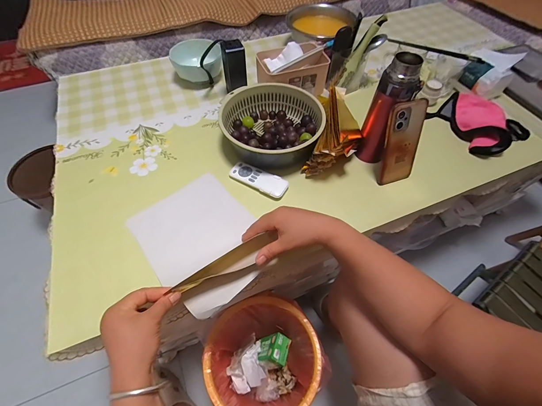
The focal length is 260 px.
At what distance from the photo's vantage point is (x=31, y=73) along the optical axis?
66.07 inches

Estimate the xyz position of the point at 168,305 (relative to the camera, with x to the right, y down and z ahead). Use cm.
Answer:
(-14.3, 14.3, 37.1)

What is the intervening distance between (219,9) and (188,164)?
1.03 meters

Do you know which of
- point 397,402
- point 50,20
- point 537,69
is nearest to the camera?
point 397,402

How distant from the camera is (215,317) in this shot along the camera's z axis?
2.109 feet

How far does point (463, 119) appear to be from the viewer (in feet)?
2.08

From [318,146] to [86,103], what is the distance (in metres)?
0.63

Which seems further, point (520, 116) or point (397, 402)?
point (520, 116)

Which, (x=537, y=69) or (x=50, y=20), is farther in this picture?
(x=50, y=20)

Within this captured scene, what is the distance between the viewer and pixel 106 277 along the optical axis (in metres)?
0.45

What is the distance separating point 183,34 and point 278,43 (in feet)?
1.80

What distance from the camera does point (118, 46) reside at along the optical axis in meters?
1.13

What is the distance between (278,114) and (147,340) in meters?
0.54

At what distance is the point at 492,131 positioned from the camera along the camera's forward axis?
0.58 metres

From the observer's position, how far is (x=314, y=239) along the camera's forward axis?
1.266ft

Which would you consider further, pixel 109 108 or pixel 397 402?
pixel 109 108

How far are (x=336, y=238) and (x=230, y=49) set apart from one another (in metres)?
0.51

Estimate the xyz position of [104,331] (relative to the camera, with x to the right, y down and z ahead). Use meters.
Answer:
(-0.203, 0.157, 0.323)

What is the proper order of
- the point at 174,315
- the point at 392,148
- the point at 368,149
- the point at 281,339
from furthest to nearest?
the point at 281,339
the point at 368,149
the point at 392,148
the point at 174,315

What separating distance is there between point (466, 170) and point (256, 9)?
117.4 cm

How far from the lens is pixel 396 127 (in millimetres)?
478

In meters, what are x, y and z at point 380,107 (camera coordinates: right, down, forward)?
(0.203, -0.178, 0.489)

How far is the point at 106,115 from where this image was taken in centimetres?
68.3
